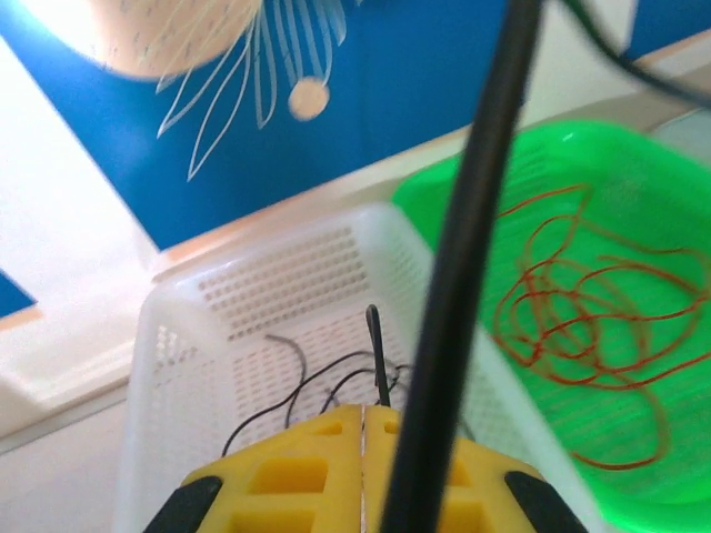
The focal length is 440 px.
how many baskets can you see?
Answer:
Two baskets.
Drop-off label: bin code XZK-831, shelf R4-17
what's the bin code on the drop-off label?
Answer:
XZK-831
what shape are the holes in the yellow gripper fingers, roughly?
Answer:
They're roughly rectangular, with some narrowing to a trapezoid.
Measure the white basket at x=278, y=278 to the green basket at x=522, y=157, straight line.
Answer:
299 millimeters
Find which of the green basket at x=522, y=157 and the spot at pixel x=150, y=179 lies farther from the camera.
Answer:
the green basket at x=522, y=157
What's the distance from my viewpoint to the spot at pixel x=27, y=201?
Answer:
359 millimeters
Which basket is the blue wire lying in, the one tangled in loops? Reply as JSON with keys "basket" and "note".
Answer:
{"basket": "green", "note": "the looped wire is red, not blue"}
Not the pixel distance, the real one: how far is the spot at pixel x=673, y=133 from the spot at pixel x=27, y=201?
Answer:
601 millimeters
